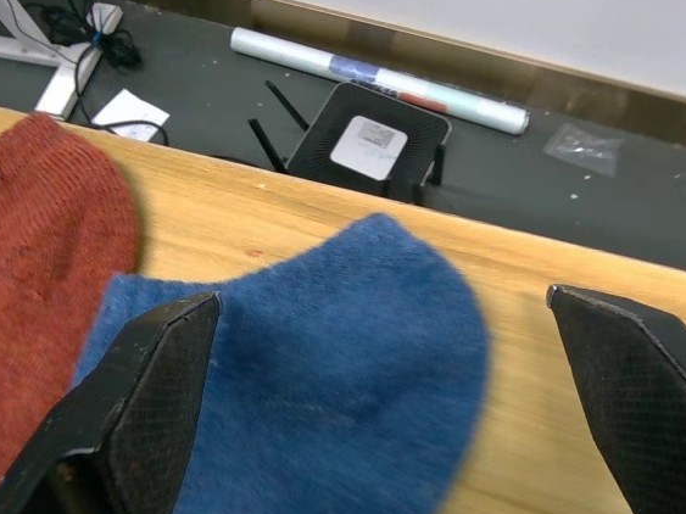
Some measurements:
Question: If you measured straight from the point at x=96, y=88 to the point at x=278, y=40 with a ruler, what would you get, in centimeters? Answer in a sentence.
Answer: In the real scene, the point at x=96, y=88 and the point at x=278, y=40 are separated by 37.2 cm, point to point.

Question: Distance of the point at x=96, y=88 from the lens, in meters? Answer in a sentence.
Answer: The point at x=96, y=88 lies at roughly 0.930 m from the camera.

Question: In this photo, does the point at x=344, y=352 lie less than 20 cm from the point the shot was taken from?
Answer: yes

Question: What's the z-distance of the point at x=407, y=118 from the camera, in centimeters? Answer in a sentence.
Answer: The estimated depth of the point at x=407, y=118 from the camera is 82.9 cm.

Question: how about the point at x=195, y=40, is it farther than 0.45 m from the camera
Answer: yes

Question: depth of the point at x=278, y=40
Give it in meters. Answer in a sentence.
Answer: Along the camera's viewing axis, the point at x=278, y=40 is 0.905 m out.

